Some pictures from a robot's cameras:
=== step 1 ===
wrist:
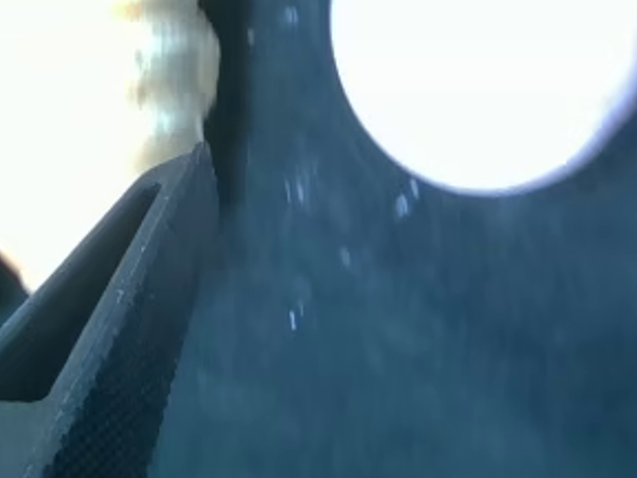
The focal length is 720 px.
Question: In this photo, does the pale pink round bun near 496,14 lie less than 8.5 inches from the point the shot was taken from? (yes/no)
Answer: yes

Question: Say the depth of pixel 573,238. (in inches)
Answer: 7.1 inches

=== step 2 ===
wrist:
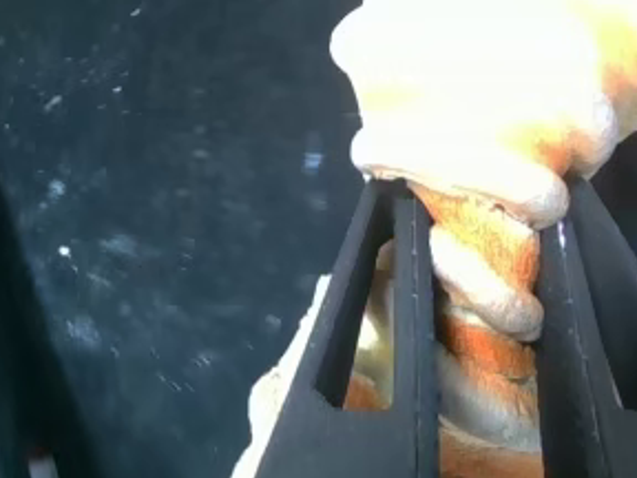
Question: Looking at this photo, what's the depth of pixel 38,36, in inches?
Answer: 6.5 inches

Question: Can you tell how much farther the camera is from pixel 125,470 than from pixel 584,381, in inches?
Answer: 3.7 inches

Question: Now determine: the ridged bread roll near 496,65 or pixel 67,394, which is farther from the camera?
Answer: pixel 67,394

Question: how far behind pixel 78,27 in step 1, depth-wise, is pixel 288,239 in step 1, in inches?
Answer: 1.9 inches

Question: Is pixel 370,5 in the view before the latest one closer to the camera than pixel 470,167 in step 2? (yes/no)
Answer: no

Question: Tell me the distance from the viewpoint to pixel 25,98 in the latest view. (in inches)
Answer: 6.6 inches

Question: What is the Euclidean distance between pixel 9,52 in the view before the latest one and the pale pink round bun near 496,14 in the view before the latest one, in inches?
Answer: 4.2 inches

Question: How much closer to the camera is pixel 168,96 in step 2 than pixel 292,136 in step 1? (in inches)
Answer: 1.2 inches

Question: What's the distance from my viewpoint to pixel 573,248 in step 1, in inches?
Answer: 7.1 inches

